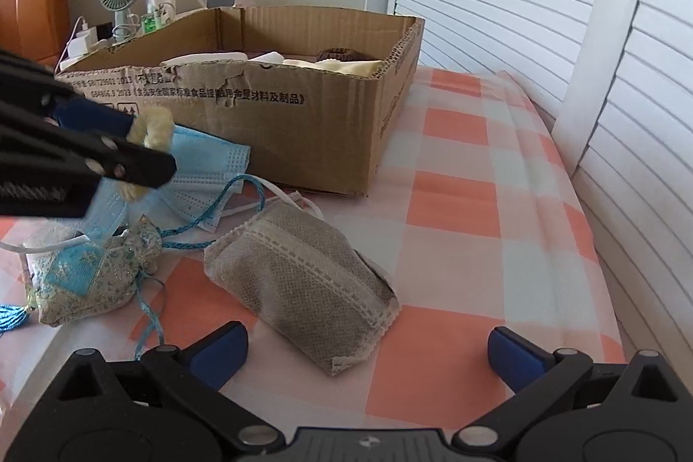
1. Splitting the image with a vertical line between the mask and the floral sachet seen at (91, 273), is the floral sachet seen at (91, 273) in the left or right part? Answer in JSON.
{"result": "left"}
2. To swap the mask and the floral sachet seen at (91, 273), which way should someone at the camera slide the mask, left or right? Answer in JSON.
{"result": "left"}
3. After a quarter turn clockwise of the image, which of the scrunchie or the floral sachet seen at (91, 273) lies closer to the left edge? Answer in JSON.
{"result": "the floral sachet"}
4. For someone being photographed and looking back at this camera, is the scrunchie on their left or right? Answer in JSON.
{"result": "right"}
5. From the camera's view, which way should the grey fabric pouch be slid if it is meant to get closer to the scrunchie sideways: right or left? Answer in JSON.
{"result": "left"}
